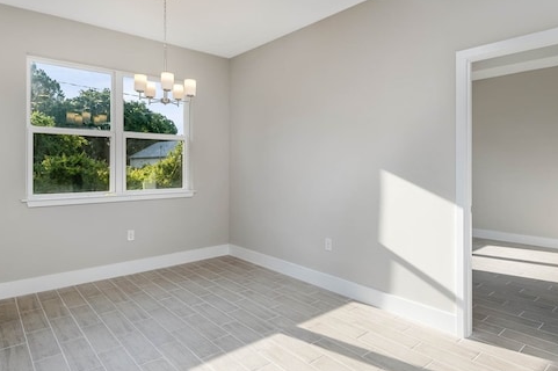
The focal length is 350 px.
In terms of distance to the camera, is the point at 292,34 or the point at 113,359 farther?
the point at 292,34

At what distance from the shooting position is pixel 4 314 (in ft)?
10.8

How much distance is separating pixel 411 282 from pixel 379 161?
114 centimetres

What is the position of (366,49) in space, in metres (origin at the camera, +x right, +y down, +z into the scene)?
(0.88, -1.38, 3.44)

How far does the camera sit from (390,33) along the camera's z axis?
322 centimetres

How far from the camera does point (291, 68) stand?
169 inches

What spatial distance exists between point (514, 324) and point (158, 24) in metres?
4.72

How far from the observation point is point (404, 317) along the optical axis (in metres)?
3.21

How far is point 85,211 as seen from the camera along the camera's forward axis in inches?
162

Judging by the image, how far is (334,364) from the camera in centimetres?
248

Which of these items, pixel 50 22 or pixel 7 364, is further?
pixel 50 22

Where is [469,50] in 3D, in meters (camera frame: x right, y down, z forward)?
(1.52, -1.08, 2.71)

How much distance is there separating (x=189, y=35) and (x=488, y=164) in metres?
5.79

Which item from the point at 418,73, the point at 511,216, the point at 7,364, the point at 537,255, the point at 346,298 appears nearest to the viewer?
the point at 7,364

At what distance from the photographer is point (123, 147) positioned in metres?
4.39

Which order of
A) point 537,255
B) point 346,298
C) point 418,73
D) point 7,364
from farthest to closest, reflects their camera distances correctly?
1. point 537,255
2. point 346,298
3. point 418,73
4. point 7,364

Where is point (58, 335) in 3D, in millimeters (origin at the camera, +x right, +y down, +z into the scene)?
(-1773, 1202, 2898)

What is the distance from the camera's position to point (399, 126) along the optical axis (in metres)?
3.21

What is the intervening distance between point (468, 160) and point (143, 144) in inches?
149

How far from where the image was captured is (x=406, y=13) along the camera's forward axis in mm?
3092

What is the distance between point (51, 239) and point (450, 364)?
401 centimetres

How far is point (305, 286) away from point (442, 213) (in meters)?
1.78

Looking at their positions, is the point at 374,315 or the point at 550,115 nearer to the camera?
the point at 374,315
